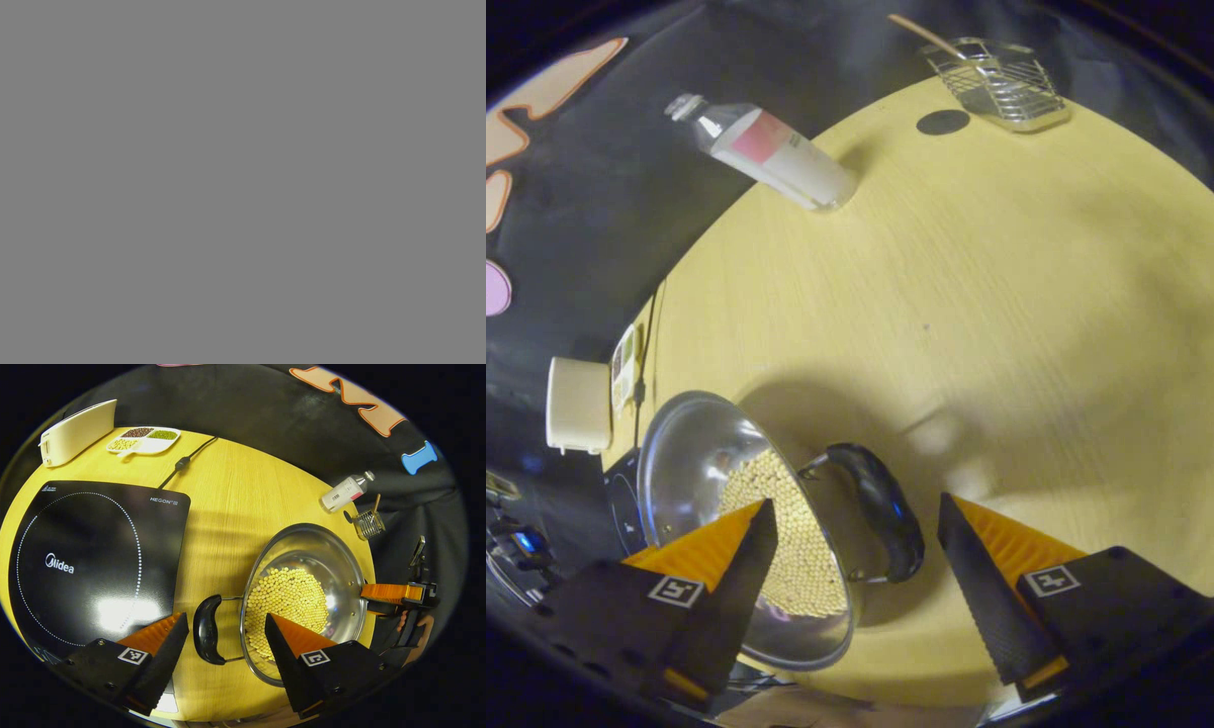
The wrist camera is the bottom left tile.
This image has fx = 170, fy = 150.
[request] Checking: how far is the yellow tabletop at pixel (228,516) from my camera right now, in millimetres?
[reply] Approximately 260 millimetres
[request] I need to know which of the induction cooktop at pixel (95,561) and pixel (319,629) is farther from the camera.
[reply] Pixel (319,629)
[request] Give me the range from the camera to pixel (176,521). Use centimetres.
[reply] Approximately 16.2 centimetres
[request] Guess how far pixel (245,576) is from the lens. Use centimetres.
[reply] Approximately 23.2 centimetres
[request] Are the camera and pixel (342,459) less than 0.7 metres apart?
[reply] Yes
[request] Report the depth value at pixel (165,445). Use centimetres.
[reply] Approximately 24.8 centimetres
